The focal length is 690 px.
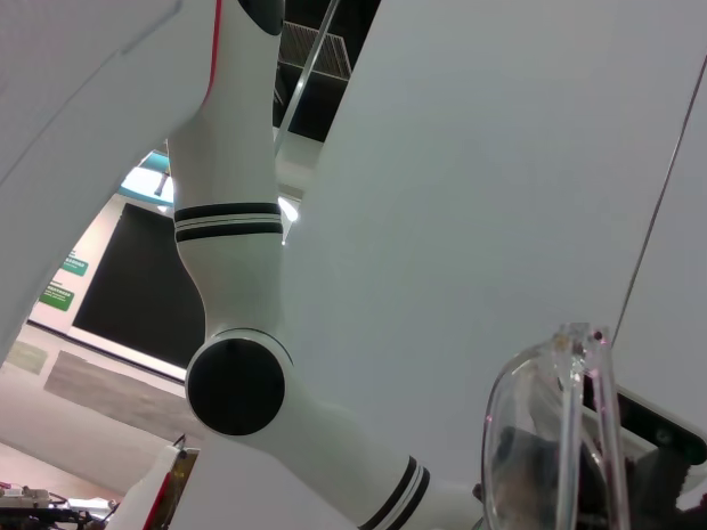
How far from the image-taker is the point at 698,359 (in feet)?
2.386

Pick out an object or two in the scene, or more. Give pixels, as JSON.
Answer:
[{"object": "glasses", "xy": [550, 451]}]

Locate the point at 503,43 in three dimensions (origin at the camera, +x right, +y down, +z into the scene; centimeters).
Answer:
(18.0, -26.6, 83.6)

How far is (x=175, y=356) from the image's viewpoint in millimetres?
5494

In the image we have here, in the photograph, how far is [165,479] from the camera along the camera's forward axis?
1.972 m

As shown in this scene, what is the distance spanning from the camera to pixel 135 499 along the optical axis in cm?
205.1

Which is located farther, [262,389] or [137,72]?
[262,389]

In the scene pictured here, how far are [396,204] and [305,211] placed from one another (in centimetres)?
11.0

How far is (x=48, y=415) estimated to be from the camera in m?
3.888

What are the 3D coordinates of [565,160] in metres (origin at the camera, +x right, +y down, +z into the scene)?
(0.243, -0.121, 0.795)

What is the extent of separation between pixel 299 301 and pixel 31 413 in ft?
11.715

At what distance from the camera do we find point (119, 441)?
3872 mm

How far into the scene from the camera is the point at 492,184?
80.2 cm

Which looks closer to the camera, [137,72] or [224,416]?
[137,72]

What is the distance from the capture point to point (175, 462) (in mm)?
1971

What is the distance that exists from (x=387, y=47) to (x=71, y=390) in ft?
15.795

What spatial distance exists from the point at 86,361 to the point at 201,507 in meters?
5.212

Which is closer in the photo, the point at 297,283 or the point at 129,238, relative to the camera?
the point at 297,283
